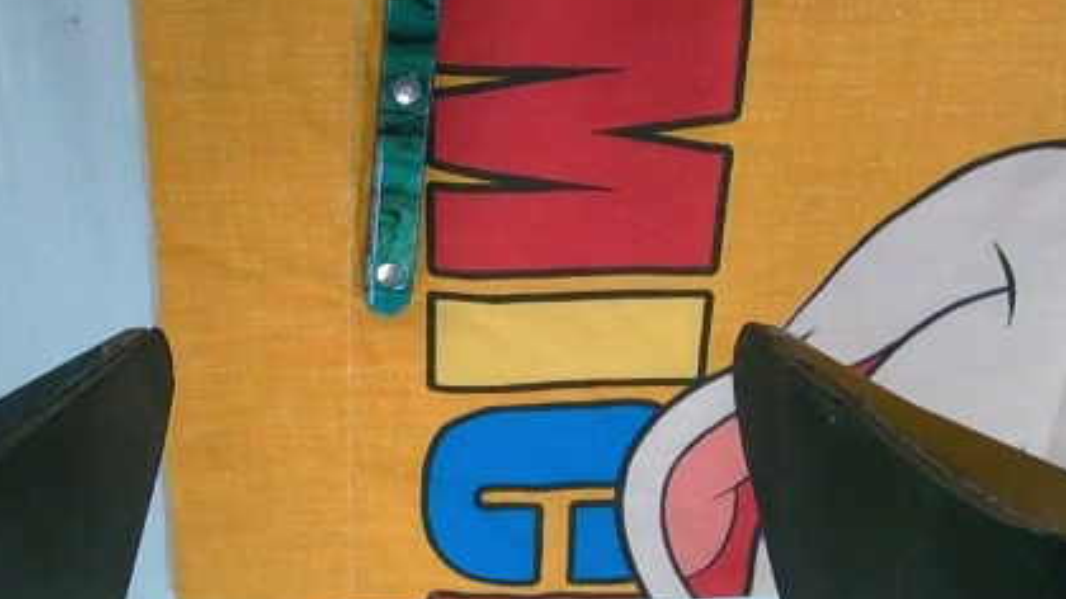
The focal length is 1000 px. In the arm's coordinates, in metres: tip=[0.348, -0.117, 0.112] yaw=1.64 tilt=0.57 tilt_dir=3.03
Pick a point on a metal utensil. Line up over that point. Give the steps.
Metal utensil: pixel (404, 158)
Where the gripper would land: (411, 195)
Gap right in the image ≈ -0.002 m
Gap up in the image ≈ 0.009 m
Image right, in the arm's axes = (cos(yaw), sin(yaw)) = (cos(1.64), sin(1.64)) = (-0.069, 0.998)
Image up, in the arm's axes = (-sin(yaw), cos(yaw)) = (-0.998, -0.069)
Move = gap right × image right + gap up × image up = -0.002 × (-0.069, 0.998) + 0.009 × (-0.998, -0.069) = (-0.009, -0.003) m
Target = tip + move = (0.348, -0.117) + (-0.009, -0.003) = (0.339, -0.120) m
Distance to move = √((-0.009)² + (-0.003)²) = 0.009 m
Lined up before the move (within 0.02 m)? 0.009 < 0.02, so yes
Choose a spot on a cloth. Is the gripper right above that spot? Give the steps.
Cloth: pixel (843, 39)
Where the gripper would land: (411, 195)
Gap right in the image ≈ 0.102 m
Gap up in the image ≈ 0.033 m
Image right, in the arm's axes = (cos(yaw), sin(yaw)) = (cos(1.64), sin(1.64)) = (-0.069, 0.998)
Image up, in the arm's axes = (-sin(yaw), cos(yaw)) = (-0.998, -0.069)
Move = gap right × image right + gap up × image up = 0.102 × (-0.069, 0.998) + 0.033 × (-0.998, -0.069) = (-0.040, 0.100) m
Target = tip + move = (0.348, -0.117) + (-0.040, 0.100) = (0.308, -0.017) m
Distance to move = √((-0.040)² + 0.100²) = 0.108 m
Lined up (within 0.02 m)? 0.108 ≥ 0.02, so no
